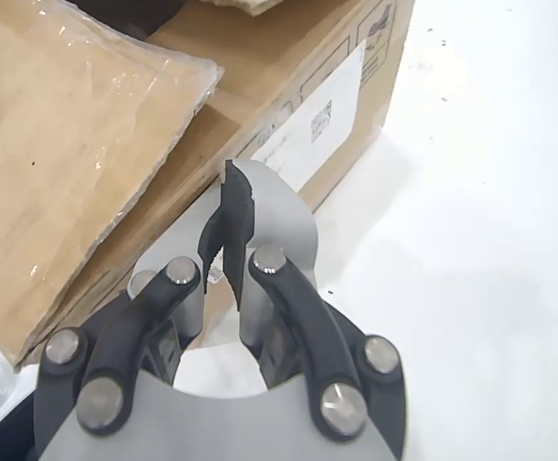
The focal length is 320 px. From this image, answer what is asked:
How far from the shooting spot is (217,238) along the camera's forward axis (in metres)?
0.11

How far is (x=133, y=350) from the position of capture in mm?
67

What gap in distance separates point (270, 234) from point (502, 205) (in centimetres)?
22.6

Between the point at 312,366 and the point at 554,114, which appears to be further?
the point at 554,114

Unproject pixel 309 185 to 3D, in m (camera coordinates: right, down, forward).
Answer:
(0.018, -0.028, 0.203)

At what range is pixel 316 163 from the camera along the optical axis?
185 mm

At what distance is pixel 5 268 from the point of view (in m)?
0.10

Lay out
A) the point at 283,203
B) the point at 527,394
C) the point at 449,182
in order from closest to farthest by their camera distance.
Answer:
the point at 283,203 → the point at 527,394 → the point at 449,182

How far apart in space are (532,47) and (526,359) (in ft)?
0.84

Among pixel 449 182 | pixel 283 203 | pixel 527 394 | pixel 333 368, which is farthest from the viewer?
pixel 449 182

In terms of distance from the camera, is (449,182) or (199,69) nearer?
(199,69)

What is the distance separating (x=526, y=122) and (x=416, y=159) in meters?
0.09

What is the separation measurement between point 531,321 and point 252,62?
23.8 cm

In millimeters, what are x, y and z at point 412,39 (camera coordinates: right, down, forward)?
(129, -182, 302)

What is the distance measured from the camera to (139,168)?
10.3 cm

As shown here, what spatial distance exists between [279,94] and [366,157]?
17.2cm

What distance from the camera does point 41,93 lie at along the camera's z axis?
118 millimetres

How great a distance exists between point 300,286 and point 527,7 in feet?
1.26

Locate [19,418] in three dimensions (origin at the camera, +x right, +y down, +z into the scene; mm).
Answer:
(-449, 334, 521)

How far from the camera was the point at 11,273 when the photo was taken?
10.4 cm

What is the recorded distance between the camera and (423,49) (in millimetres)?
297

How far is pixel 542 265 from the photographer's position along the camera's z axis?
23.6 cm

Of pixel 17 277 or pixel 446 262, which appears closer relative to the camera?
pixel 17 277
